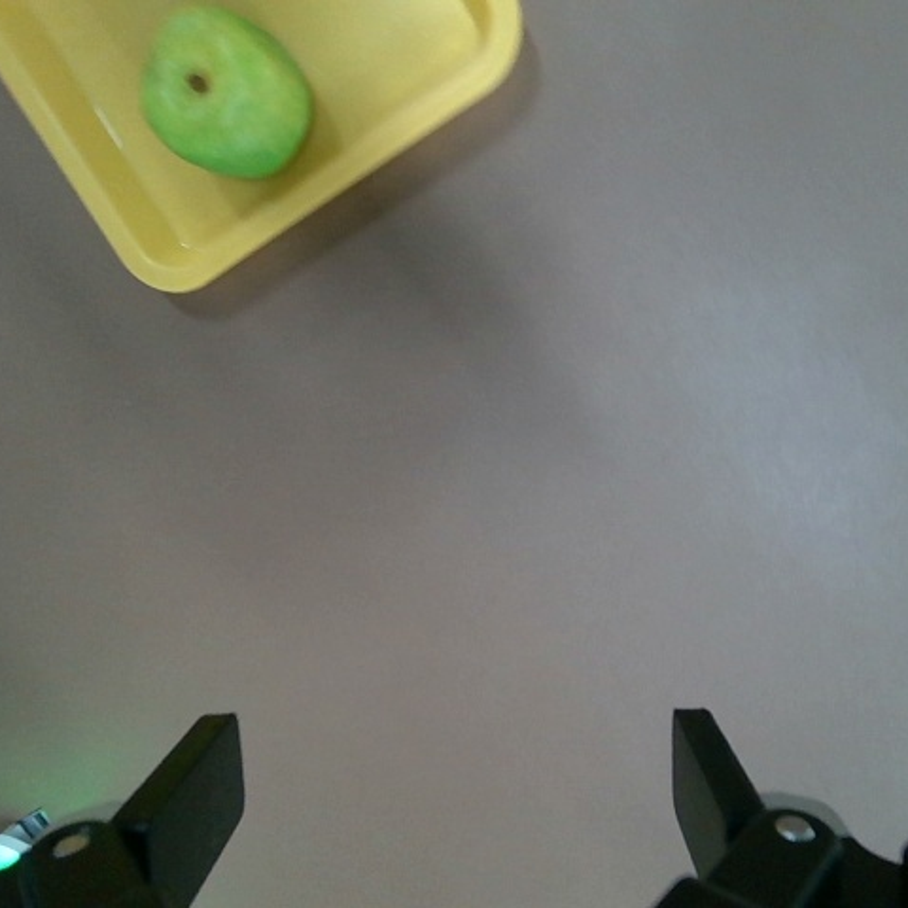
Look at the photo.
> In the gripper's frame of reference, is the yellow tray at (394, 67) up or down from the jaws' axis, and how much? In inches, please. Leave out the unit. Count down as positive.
-9.6
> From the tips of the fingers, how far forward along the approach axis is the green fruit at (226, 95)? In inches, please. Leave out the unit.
8.3
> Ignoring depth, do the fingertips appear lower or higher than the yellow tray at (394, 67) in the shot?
lower
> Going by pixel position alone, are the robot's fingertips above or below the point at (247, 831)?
above
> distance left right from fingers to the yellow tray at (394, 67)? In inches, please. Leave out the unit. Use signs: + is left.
+1.9
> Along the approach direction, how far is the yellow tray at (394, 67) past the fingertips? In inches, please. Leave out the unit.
10.5
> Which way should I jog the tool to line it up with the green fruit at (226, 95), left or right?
left
